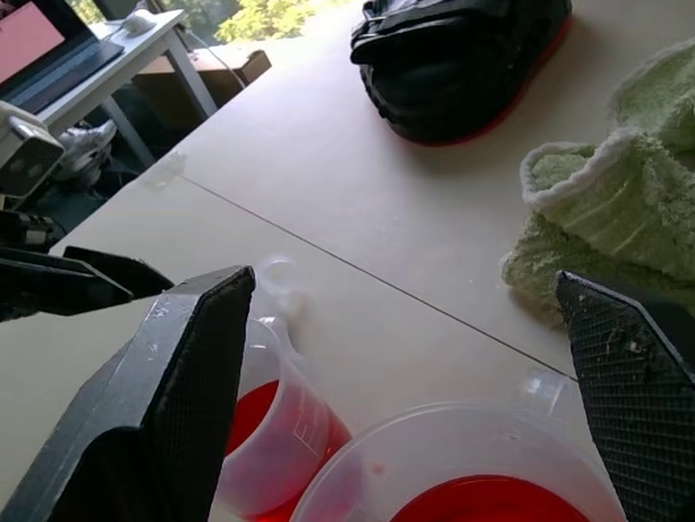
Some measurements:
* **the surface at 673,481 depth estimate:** 66 millimeters.
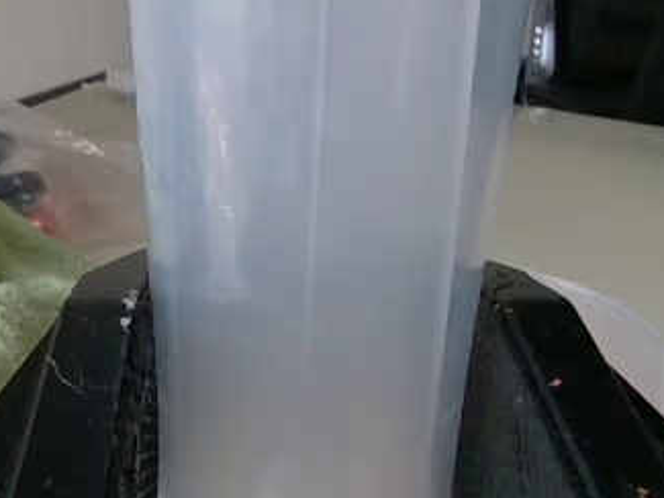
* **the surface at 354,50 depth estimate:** 66 millimeters.
